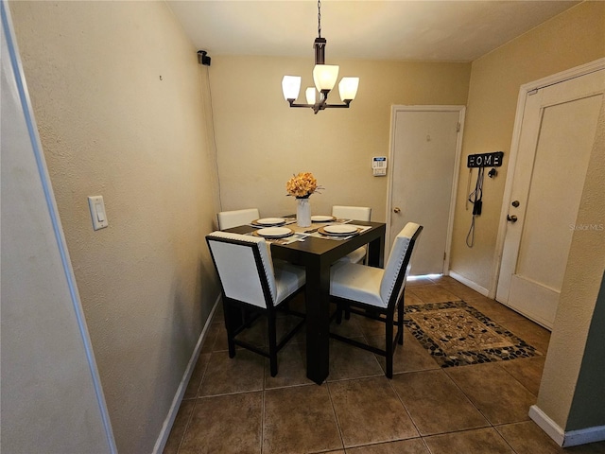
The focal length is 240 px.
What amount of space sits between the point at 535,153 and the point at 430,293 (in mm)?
1641

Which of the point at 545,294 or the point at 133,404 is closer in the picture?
the point at 133,404

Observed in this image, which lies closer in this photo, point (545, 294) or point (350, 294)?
point (350, 294)

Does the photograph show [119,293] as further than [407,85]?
No

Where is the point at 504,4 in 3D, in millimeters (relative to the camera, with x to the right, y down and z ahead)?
(1466, -1617, 1760)

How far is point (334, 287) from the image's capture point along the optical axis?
168 cm

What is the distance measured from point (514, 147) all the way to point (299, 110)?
2.14m

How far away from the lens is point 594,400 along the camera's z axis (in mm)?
1164

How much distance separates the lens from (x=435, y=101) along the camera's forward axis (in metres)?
2.76

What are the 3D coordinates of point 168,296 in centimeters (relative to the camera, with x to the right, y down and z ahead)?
(-78, 41, 142)

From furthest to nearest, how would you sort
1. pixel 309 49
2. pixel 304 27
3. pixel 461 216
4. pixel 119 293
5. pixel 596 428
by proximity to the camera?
pixel 461 216
pixel 309 49
pixel 304 27
pixel 596 428
pixel 119 293

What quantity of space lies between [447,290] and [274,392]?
2275 mm

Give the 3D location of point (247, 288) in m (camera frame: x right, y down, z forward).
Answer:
(-0.36, 0.39, 1.56)

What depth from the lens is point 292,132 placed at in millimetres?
2711

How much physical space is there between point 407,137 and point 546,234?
1581 mm

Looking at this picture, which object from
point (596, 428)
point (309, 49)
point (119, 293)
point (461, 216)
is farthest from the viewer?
point (461, 216)

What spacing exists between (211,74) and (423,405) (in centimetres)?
330

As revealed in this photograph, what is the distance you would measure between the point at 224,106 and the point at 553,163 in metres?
3.04

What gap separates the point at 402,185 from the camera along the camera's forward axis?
2.91m

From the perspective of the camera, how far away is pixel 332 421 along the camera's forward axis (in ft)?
4.44

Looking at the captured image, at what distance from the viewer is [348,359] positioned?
1.79 m

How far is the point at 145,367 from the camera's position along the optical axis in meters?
1.12

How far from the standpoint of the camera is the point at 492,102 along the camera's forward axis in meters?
2.48
